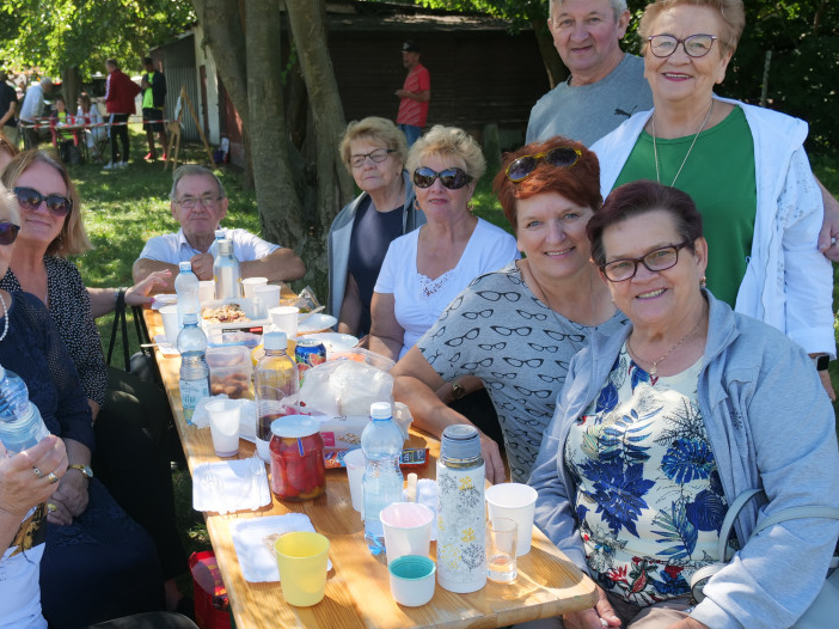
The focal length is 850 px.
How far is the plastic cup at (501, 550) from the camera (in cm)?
194.8
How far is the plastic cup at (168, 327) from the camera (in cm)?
379.3
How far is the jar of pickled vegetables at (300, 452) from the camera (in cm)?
222.1
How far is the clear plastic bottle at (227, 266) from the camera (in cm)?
410.2
